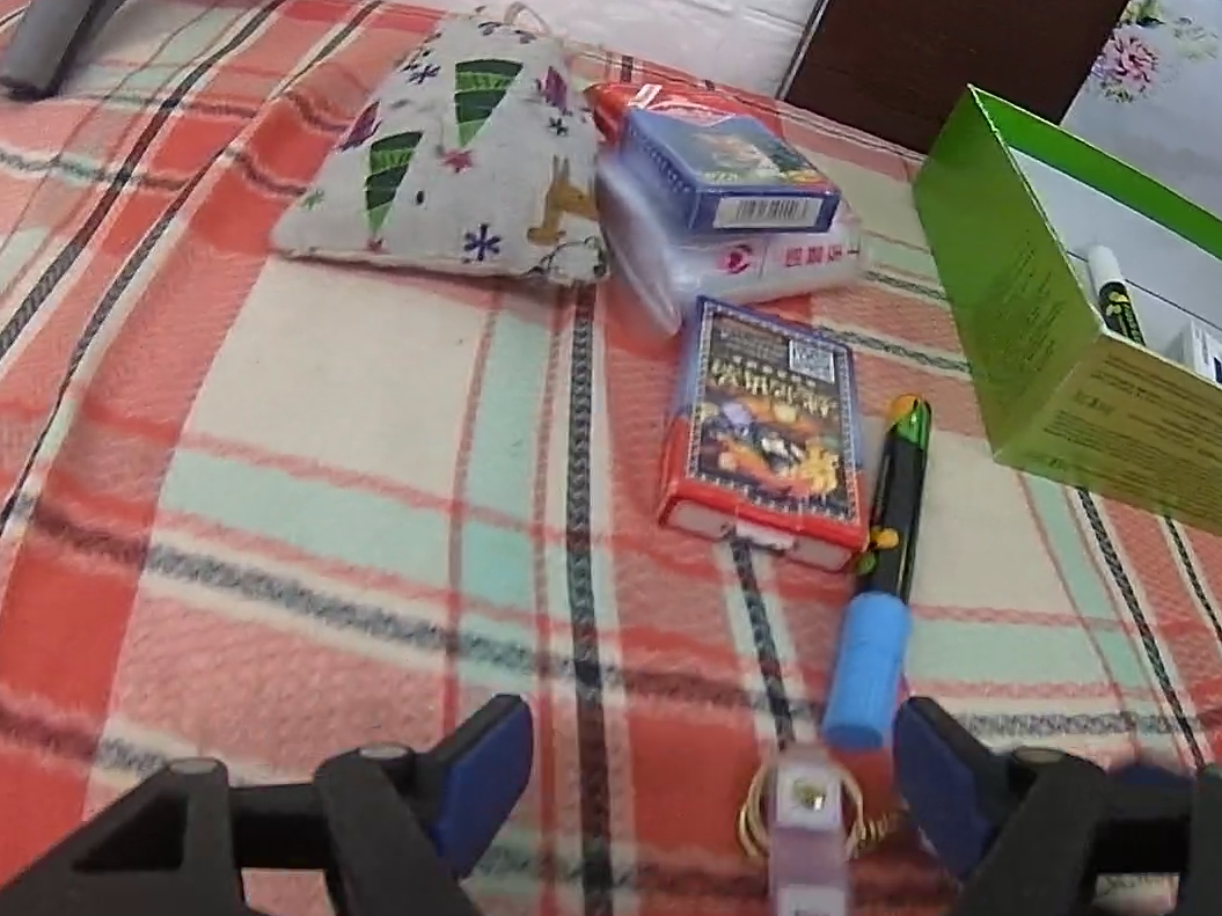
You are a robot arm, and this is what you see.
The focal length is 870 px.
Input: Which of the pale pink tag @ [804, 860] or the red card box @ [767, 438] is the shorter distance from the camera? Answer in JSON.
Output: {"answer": "pale pink tag"}
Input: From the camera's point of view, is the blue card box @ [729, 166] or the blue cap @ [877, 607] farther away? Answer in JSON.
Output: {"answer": "blue card box"}
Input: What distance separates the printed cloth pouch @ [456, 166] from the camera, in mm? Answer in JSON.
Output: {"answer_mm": 245}
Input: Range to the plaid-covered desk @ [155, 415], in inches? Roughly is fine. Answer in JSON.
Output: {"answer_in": 8}
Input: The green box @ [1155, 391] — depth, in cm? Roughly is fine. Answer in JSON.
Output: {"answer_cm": 28}
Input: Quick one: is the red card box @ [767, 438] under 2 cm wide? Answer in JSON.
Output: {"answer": false}
